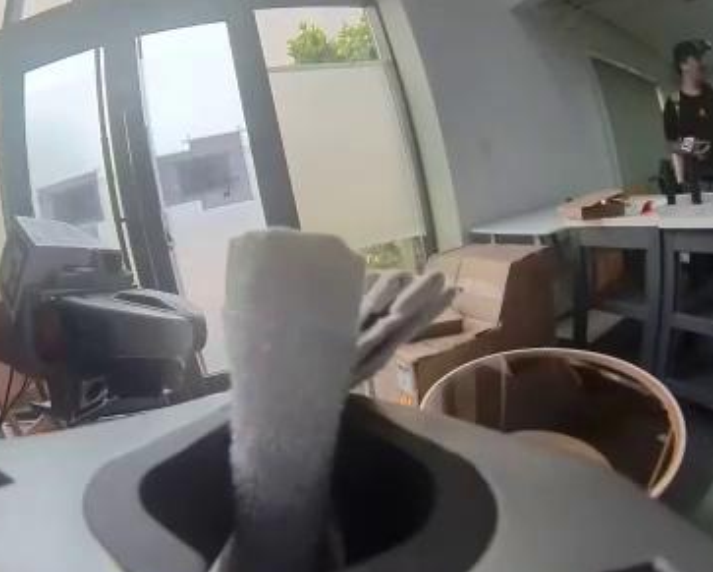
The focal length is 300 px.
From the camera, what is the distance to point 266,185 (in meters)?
1.567

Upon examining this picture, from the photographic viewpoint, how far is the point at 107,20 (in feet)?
3.196

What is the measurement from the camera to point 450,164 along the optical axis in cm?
167.7

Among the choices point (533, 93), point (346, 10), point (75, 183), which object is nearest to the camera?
point (75, 183)

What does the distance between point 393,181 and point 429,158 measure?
27.3 cm

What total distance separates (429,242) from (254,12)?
194.3cm

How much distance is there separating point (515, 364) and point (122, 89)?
2389 millimetres

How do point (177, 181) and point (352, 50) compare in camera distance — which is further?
point (352, 50)

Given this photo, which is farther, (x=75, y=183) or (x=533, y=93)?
(x=533, y=93)

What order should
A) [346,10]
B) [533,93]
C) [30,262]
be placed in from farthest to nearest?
[533,93] → [346,10] → [30,262]

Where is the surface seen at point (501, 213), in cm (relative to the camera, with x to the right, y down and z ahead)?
(95.4, -44.8, 186.0)

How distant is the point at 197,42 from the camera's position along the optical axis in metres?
1.267

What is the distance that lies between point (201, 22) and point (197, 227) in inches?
51.74

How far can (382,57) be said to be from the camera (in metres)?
1.748

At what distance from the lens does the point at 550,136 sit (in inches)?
78.33

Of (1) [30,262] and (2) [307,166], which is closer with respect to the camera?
(1) [30,262]

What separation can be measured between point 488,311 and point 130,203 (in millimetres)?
1793

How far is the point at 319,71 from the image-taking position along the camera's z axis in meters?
1.619

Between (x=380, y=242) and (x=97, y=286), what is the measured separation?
5.898ft

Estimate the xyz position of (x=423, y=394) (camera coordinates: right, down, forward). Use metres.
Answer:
(0.215, 0.340, 0.938)

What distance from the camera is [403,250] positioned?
78.67 inches

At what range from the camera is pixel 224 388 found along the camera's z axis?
1.659 m

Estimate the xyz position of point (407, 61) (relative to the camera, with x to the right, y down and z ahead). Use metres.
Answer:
(0.388, -1.416, 1.623)
